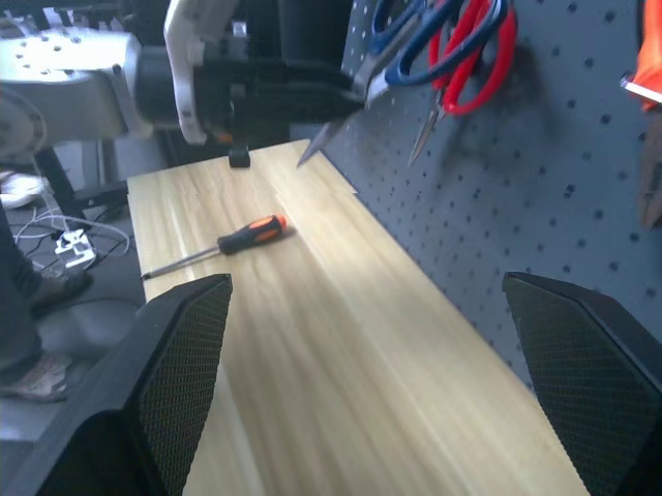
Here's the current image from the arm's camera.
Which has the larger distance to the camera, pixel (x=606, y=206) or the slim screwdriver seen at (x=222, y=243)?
the slim screwdriver seen at (x=222, y=243)

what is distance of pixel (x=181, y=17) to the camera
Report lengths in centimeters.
20.4 cm

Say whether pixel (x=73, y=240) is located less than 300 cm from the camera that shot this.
yes

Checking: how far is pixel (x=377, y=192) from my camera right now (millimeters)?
494 mm

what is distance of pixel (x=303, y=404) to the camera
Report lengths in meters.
0.339 m

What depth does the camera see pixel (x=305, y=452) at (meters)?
0.312 m

